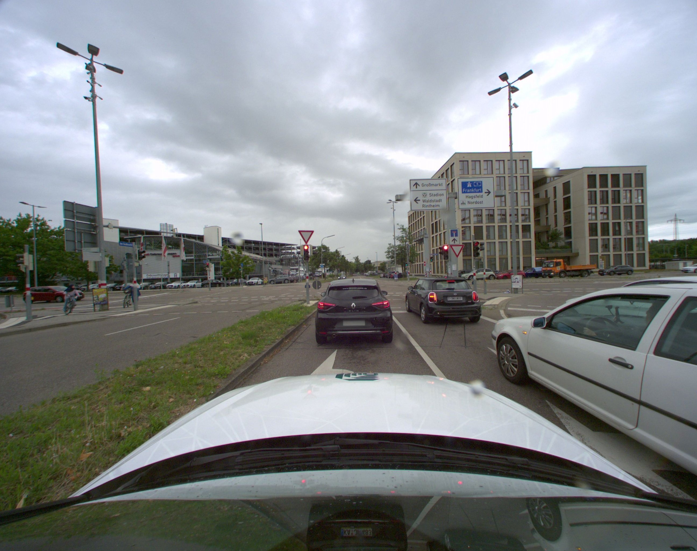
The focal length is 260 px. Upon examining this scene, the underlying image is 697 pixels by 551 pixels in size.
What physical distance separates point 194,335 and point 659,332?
27.4ft

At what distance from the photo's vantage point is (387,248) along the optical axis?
56910mm

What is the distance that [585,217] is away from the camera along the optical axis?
57610mm

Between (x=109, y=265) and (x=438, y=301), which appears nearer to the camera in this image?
(x=438, y=301)

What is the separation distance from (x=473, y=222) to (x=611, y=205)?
31514 mm

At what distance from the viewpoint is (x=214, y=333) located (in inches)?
280

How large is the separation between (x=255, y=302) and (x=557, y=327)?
634 inches

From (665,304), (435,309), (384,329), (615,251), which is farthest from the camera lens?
(615,251)

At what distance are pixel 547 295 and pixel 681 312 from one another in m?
16.9

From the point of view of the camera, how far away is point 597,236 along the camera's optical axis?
188ft

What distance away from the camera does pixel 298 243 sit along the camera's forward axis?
1387cm

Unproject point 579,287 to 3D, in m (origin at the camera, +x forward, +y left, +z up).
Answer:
(20.33, -17.64, -1.06)

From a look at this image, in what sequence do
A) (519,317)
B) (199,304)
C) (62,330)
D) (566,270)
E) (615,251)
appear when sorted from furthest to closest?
1. (615,251)
2. (566,270)
3. (199,304)
4. (62,330)
5. (519,317)

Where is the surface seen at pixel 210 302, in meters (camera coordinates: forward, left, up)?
(17.35, 9.47, -1.88)

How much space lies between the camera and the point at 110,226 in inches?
663

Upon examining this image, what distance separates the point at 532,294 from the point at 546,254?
2096 inches

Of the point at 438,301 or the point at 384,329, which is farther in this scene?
the point at 438,301

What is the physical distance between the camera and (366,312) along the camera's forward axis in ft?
17.8

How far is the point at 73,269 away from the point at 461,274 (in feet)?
191

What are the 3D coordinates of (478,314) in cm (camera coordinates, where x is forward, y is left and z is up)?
(922, -441, -143)

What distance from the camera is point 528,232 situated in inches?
2290

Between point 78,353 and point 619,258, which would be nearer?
point 78,353

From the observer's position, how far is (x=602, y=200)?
5762 centimetres
